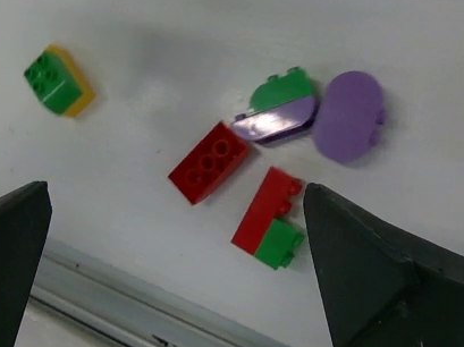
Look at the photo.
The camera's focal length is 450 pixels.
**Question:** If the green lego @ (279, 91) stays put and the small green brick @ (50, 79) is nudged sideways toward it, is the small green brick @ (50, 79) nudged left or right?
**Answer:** Right.

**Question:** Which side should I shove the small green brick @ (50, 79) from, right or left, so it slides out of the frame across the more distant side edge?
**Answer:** Left.

